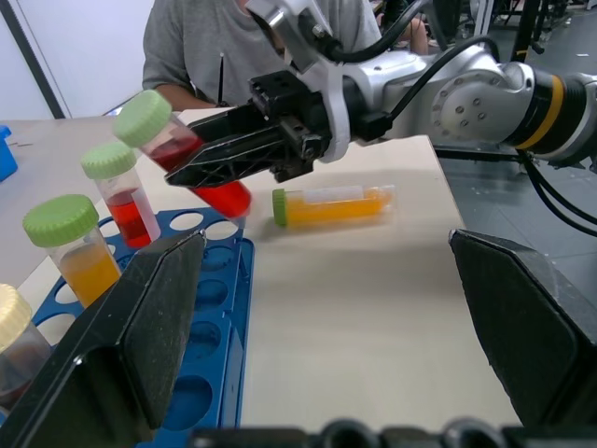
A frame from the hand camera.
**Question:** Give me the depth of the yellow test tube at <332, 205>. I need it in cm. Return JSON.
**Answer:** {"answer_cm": 35.3}

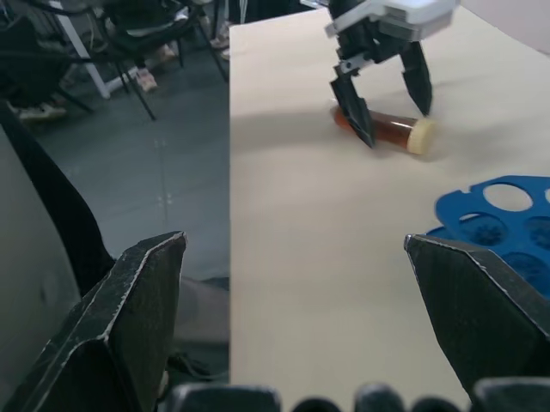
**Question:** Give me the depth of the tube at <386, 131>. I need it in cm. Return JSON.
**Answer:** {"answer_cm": 31.5}

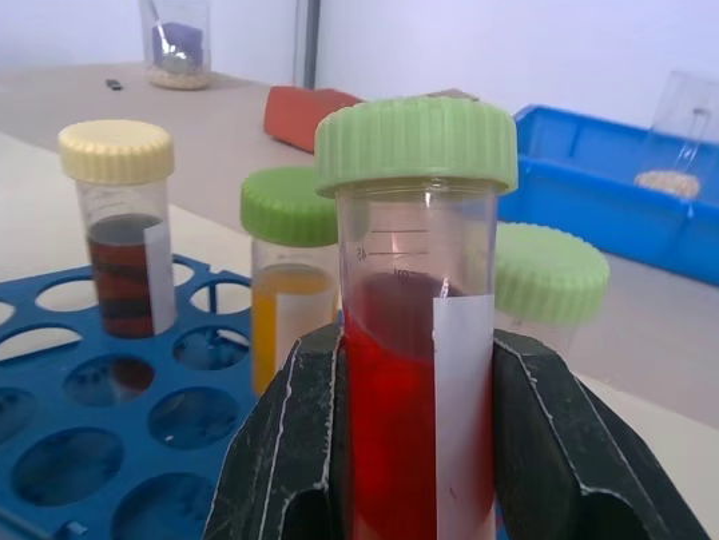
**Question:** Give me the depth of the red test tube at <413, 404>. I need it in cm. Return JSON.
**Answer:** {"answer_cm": 7.7}

